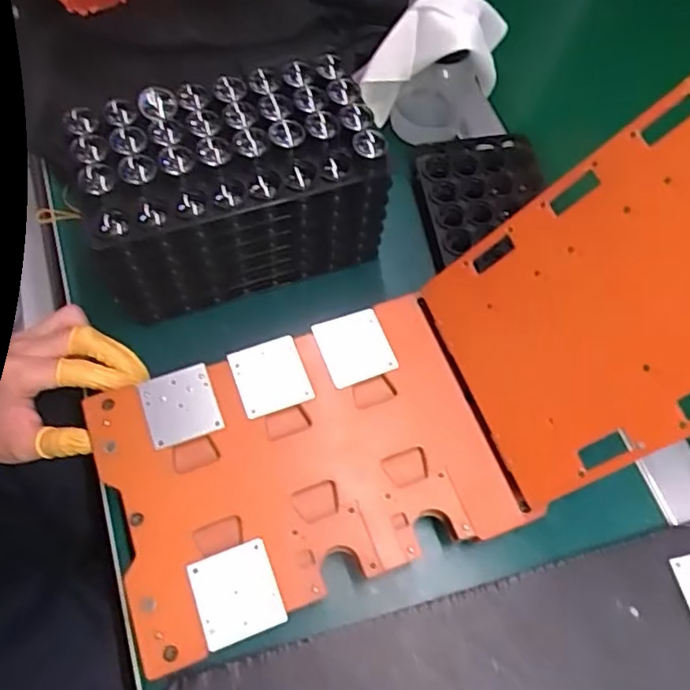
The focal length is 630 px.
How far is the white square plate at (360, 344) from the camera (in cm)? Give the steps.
Endpoints: (340, 317), (366, 381)
True size: about 4.7 cm
Apparent size = sqrt((366 - 340)^2 + (381 - 317)^2) = 69 px
Depth = focal length * true size / apparent size = 630 * 4.7 / 69 = 42.9 cm
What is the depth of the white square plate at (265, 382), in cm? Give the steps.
Endpoints: (237, 388), (303, 365)
True size: about 4.6 cm
Apparent size = sqrt((303 - 237)^2 + (388 - 365)^2) = 70 px
Depth = focal length * true size / apparent size = 630 * 4.6 / 70 = 41.4 cm
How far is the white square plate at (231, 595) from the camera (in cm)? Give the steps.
Endpoints: (222, 551), (250, 638)
True size: about 5.1 cm
Apparent size = sqrt((250 - 222)^2 + (638 - 551)^2) = 91 px
Depth = focal length * true size / apparent size = 630 * 5.1 / 91 = 35.3 cm
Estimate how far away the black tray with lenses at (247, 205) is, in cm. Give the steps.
Endpoints: (83, 225), (385, 140)
True size: about 22.1 cm
Apparent size = sqrt((385 - 83)^2 + (225 - 140)^2) = 314 px
Depth = focal length * true size / apparent size = 630 * 22.1 / 314 = 44.3 cm
